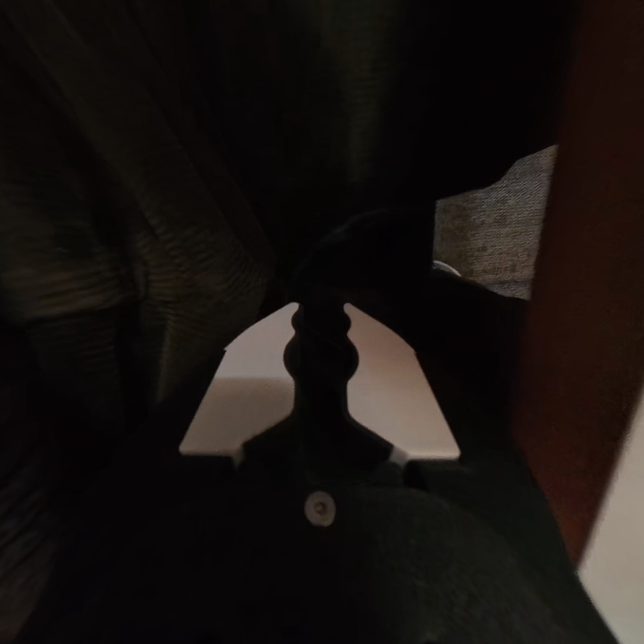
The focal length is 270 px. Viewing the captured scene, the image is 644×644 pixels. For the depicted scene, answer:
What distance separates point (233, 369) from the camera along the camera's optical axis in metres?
0.09

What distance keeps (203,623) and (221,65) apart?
13.6cm

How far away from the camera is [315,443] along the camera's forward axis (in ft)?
0.33

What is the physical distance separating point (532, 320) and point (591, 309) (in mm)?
17

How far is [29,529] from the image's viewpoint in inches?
2.67

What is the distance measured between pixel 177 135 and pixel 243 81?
3.1 centimetres

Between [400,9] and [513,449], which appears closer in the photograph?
[513,449]

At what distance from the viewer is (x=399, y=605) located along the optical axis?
40 mm

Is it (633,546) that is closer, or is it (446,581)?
(446,581)

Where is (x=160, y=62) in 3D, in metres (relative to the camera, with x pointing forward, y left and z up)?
(0.078, 0.047, 0.075)

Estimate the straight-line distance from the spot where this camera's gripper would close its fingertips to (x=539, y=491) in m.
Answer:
0.11

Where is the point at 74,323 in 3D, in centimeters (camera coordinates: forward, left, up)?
(7.3, 6.7, 0.0)

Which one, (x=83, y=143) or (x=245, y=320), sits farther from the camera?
(x=245, y=320)

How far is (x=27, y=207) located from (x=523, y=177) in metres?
0.89

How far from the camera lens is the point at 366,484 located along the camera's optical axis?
0.13m

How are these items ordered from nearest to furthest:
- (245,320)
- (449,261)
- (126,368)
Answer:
(126,368) → (245,320) → (449,261)

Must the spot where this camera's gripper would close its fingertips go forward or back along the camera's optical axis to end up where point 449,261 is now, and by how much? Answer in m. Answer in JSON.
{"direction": "forward", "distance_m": 0.584}

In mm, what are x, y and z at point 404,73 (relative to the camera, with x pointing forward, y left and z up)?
(105, -32, 96)

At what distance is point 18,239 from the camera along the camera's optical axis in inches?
2.41

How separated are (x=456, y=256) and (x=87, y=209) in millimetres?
791

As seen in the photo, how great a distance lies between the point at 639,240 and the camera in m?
0.05

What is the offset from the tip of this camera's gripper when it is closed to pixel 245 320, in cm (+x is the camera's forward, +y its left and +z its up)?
(-2.8, 3.3, -0.6)

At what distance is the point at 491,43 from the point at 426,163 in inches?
1.74

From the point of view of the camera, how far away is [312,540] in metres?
0.05

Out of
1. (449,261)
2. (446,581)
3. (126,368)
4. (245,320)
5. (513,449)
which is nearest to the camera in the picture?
(446,581)

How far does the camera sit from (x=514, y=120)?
0.403 ft

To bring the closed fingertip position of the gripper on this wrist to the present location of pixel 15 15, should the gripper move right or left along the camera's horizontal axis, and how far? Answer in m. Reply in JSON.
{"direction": "left", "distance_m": 0.067}
